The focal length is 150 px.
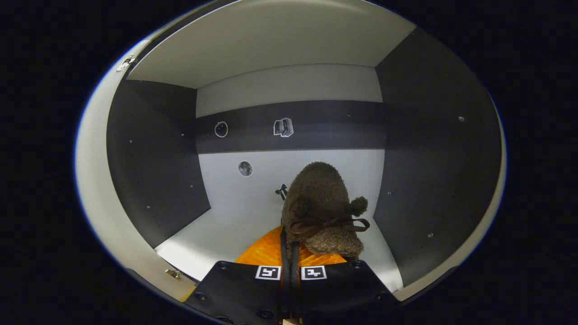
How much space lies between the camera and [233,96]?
32.0 cm

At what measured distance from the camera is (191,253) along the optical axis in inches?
7.98

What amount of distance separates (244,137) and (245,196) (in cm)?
18.4

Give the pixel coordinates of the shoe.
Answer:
(321,205)

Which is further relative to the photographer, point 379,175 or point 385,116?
point 379,175

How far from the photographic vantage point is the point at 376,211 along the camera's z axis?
30.6 cm

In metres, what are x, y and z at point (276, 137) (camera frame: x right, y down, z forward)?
(-0.029, -0.075, 0.331)

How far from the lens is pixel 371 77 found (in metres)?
0.244

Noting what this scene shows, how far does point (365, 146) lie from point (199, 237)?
0.475m

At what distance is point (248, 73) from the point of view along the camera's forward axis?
300 millimetres

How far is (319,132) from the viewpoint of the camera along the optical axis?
1.015 ft

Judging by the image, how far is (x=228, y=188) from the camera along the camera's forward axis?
0.387 m

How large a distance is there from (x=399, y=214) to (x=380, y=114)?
250 millimetres

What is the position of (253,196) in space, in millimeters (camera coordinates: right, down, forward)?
(-99, 94, 377)

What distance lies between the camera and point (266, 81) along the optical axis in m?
0.299
